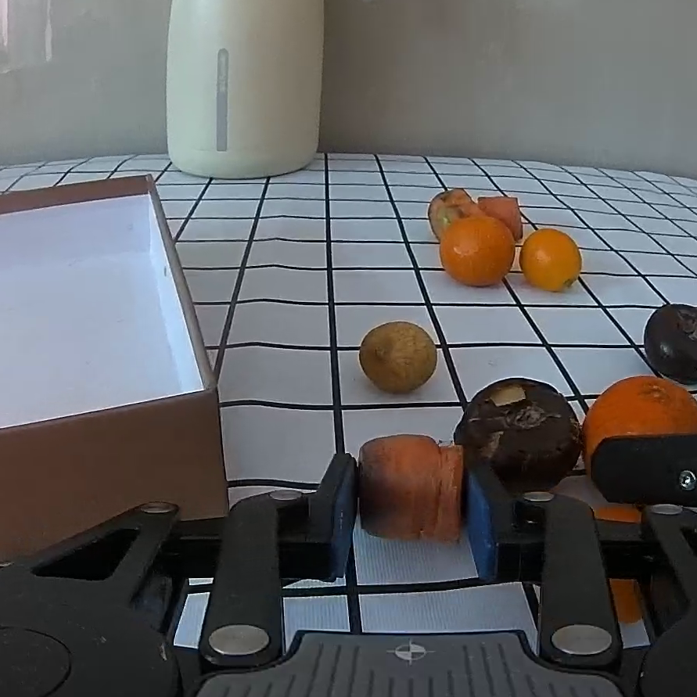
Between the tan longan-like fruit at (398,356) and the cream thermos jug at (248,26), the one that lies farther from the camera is the cream thermos jug.
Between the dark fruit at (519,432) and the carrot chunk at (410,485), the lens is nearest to the carrot chunk.
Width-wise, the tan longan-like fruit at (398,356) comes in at 0.028 meters.
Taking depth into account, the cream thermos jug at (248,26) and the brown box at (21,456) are 0.381 meters apart.
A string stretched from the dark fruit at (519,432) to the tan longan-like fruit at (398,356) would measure 0.060 meters.
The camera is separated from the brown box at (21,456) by 0.117 meters.
